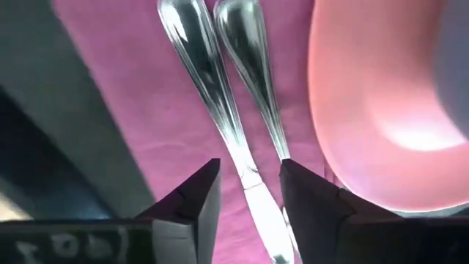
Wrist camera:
> In image terms, is the long shiny metal utensil @ <185, 17> left of the end effector? Write 1 for yes and 0 for no.
1
> How far is it, along the gripper's heading, from the fingertips to the long shiny metal utensil @ <185, 17>, in millimeters? Roughly is fine. Digits only.
14
> In the end effector frame, what up/down move lines me up with the long shiny metal utensil @ <185, 17>, in millimeters? Roughly is fine.
up by 66
